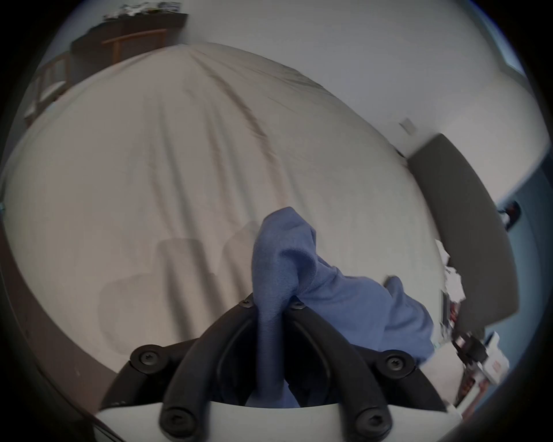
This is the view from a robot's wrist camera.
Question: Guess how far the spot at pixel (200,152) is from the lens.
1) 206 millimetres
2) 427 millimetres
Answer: 1

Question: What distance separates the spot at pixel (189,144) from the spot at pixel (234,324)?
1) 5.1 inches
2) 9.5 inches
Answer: 2

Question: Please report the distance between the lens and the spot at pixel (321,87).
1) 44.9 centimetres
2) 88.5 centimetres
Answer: 2

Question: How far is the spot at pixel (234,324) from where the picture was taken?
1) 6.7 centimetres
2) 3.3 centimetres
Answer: 1

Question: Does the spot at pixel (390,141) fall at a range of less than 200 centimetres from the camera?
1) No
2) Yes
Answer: 2

